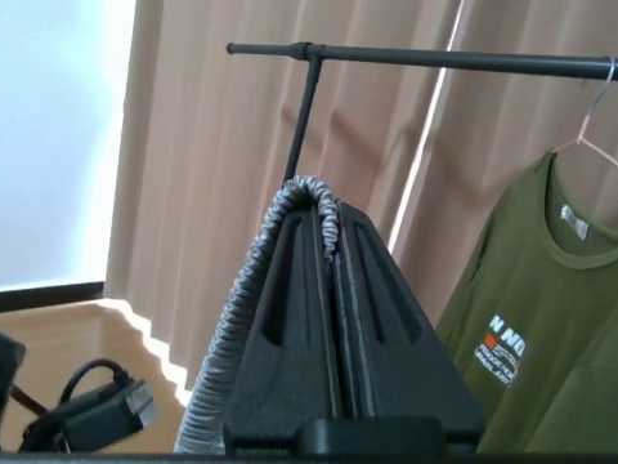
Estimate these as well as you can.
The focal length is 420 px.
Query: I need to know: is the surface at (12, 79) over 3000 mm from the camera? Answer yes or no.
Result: no
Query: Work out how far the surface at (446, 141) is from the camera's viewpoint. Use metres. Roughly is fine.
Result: 0.75 m
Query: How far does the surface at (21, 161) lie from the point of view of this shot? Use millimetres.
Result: 1491 mm
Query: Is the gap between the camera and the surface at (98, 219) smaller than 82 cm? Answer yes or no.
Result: no
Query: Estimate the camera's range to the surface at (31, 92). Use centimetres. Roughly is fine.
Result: 143 cm
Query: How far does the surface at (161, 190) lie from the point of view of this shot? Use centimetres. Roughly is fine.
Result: 151 cm
